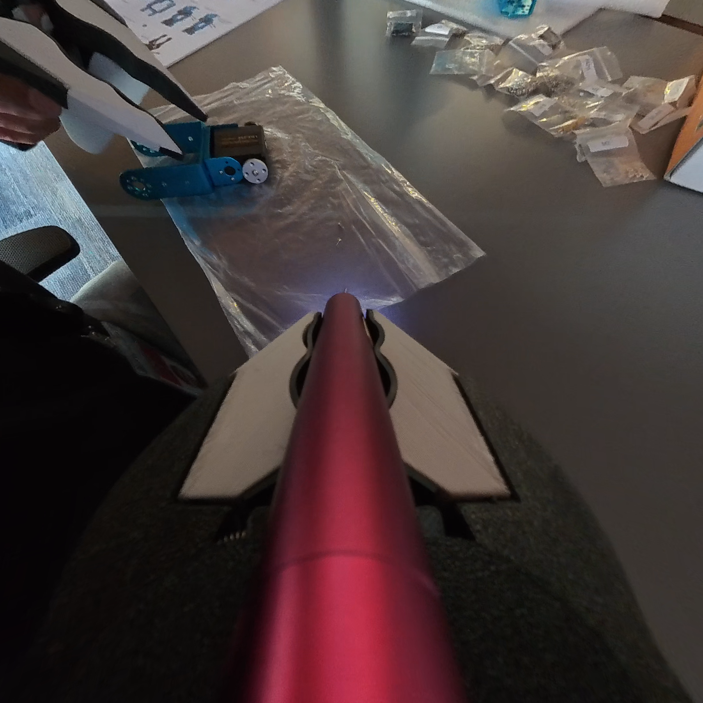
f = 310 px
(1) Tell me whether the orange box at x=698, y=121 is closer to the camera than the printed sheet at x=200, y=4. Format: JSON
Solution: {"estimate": true}
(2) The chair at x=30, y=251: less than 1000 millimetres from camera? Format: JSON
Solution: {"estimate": true}
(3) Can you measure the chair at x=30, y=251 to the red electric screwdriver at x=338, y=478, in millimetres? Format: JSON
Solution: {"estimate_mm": 542}
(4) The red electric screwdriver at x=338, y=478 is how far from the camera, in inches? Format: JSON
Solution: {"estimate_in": 2.2}
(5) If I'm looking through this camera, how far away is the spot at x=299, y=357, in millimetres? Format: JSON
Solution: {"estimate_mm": 102}
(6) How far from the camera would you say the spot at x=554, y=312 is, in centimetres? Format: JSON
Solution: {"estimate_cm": 19.8}
